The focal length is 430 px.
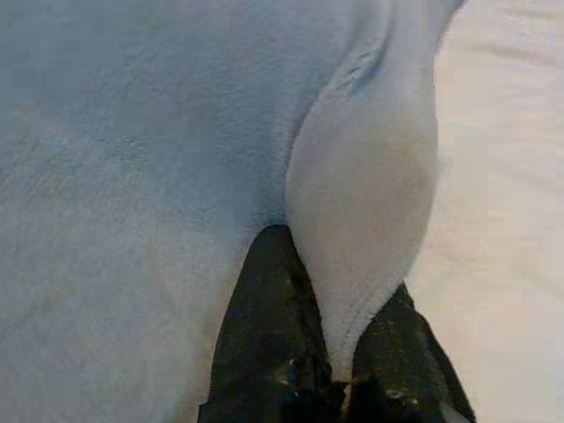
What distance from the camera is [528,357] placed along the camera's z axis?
23.1cm

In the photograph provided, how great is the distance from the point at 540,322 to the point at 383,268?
230 millimetres

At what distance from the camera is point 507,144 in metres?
0.37

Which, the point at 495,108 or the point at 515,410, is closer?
the point at 515,410

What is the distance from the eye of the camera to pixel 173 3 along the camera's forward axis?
0.09 m

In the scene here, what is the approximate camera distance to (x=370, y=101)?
88mm

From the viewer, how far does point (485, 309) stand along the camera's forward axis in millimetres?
255

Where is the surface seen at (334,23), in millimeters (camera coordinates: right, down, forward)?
(11, -41, 94)

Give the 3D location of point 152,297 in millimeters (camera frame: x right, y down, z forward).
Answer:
(-25, 17, 83)

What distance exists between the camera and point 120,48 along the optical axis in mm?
87

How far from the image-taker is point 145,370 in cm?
7.7

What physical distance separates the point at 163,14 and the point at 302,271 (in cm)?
5.9

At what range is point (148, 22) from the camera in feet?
0.29

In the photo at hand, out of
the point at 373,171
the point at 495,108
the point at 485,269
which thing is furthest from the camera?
the point at 495,108

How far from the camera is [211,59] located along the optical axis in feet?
0.30

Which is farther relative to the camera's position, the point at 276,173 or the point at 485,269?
the point at 485,269

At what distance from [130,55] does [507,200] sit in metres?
0.31

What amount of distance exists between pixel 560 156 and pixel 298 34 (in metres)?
0.34

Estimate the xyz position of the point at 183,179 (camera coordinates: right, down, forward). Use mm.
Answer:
(-21, -7, 91)

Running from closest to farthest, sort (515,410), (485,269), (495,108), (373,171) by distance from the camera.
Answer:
1. (373,171)
2. (515,410)
3. (485,269)
4. (495,108)

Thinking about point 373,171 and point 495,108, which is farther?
point 495,108
